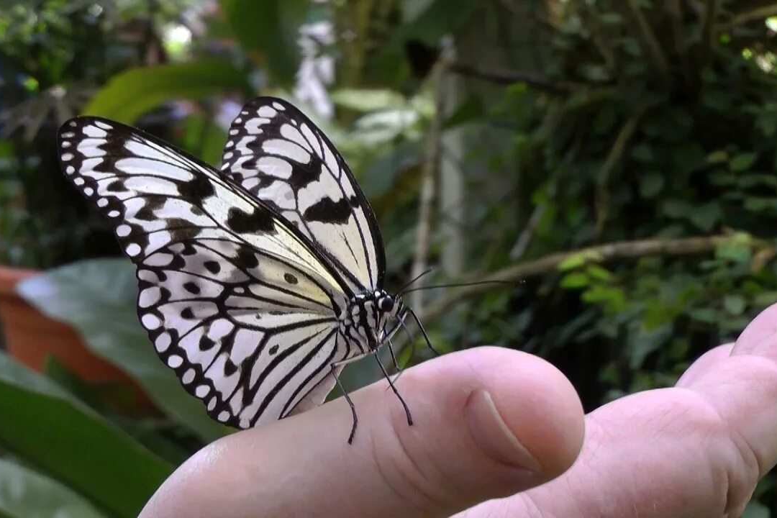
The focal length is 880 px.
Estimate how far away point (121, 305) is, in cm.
68.6
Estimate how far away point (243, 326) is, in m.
0.398
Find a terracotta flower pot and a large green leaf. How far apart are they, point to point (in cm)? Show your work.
Terracotta flower pot: pixel (42, 331), depth ~ 88.0 cm
Large green leaf: pixel (116, 331), depth ~ 66.0 cm
Gap in the image plane ~ 12.8 cm
Depth gap = 88.0 - 66.0 = 22.0 cm
Total distance = sqrt(gap in the image plane**2 + depth gap**2) = sqrt(12.8**2 + 22.0**2) = 25.5 cm
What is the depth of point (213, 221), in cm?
38.7
